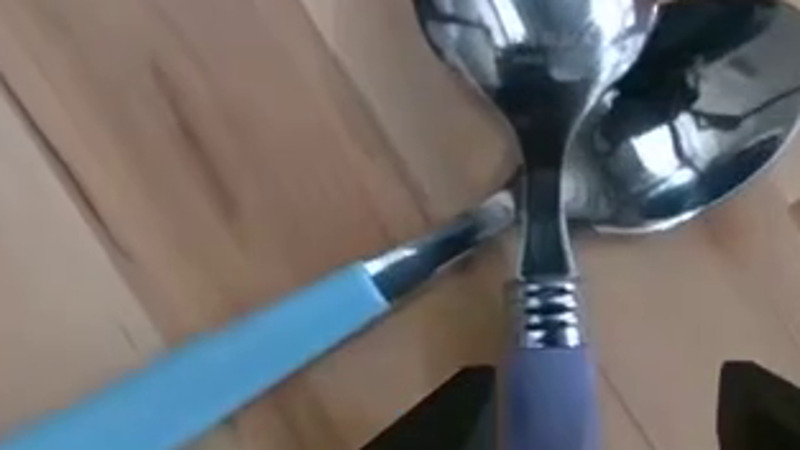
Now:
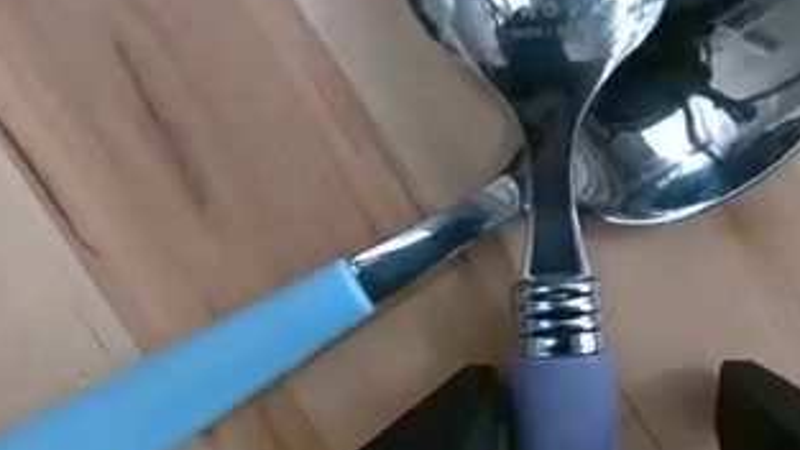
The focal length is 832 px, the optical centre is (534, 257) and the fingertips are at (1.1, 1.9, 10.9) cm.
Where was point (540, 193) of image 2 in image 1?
[533, 200]
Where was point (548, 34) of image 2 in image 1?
[541, 60]
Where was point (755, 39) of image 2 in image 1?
[736, 66]
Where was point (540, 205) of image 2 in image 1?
[532, 212]
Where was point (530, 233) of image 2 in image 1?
[522, 238]
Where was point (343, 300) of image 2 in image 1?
[360, 298]
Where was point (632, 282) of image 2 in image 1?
[621, 287]
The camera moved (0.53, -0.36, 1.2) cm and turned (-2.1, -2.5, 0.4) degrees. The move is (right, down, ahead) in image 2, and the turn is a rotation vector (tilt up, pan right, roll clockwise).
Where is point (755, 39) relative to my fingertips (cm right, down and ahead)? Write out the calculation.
Match in image 1: (736, 66)
Lens distortion: small, but the parallax is too slight for a reliable depth
Depth ≈ 10.4 cm
Right of the camera = (x − centre x) × depth ÷ focal length = (755 − 534) × 10.4 ÷ 832 = 2.8 cm
Down from the camera = (y − centre y) × depth ÷ focal length = (39 − 257) × 10.4 ÷ 832 = -2.7 cm
Offset = (right, down, depth) − fingertips = (2.8, -2.7, 10.4) − (1.1, 1.9, 10.9) = (1.7, -4.6, -0.5) cm
Between the fingers? no
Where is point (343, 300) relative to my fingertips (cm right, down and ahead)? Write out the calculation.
Match in image 1: (360, 298)
Lens distortion: small
Without the rotation = (360, 298) rotated by (2.1, 2.5, -0.4) degrees = (398, 268)
Parallax in x = 398 − 343 = 55 px
Pixels from centre = 398 − 534 = -136 px
Depth = (focal length × move right − pixels from centre × move ahead) ÷ parallax = (832 × 0.53 − (-136) × 1.2) ÷ 55 = (440.96 − (-163.2)) ÷ 55 = 604.16 ÷ 55 = 11.0 cm
Right of the camera = (x − centre x) × depth ÷ focal length = (343 − 534) × 11.0 ÷ 832 = -2.5 cm
Down from the camera = (y − centre y) × depth ÷ focal length = (300 − 257) × 11.0 ÷ 832 = 0.6 cm
Offset = (right, down, depth) − fingertips = (-2.5, 0.6, 11.0) − (1.1, 1.9, 10.9) = (-3.6, -1.3, 0.1) cm
Between the fingers? maybe
